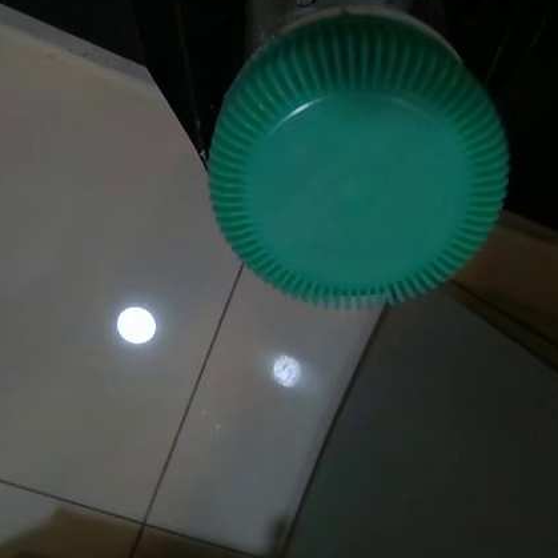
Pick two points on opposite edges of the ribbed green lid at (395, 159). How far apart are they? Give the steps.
Actual size: about 3.6 cm
Edges: (211, 159), (506, 159)
Size in the image = 506 - 211 = 295 px
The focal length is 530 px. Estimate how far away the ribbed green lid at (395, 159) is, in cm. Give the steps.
Distance = focal length * actual size / size in the image = 530 * 3.6 / 295 = 6.5 cm
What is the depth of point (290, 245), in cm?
6.8
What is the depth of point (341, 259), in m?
0.07
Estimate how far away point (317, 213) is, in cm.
6.5
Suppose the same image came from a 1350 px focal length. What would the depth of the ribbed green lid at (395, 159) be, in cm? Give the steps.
Distance = focal length * actual size / size in the image = 1350 * 3.6 / 295 = 16.5 cm
